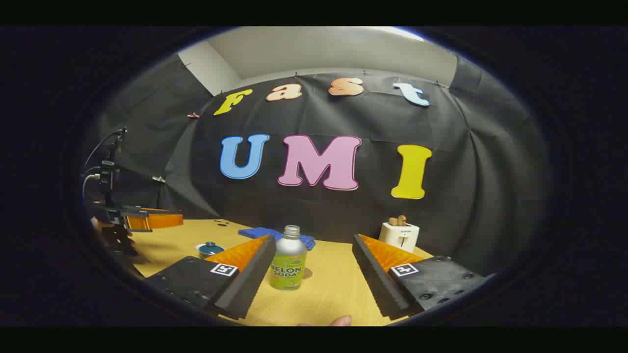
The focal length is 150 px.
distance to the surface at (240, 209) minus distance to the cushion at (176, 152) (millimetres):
No cushion in this image
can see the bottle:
YES
